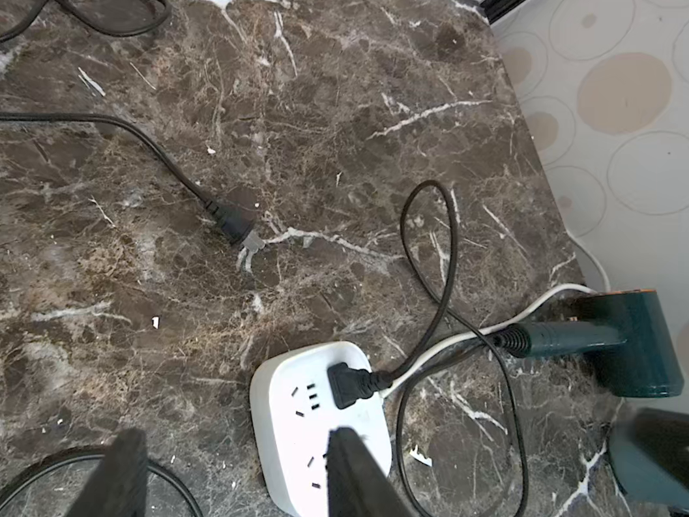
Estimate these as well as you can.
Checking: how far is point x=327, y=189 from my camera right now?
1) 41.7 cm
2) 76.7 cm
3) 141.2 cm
1)
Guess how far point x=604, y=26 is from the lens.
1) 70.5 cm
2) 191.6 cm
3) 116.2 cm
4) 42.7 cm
1)
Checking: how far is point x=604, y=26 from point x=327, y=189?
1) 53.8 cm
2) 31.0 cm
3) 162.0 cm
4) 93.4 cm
1)
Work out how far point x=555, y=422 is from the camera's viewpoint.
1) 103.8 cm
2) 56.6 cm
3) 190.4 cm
2)
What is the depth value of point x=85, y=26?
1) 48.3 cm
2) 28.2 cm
2)
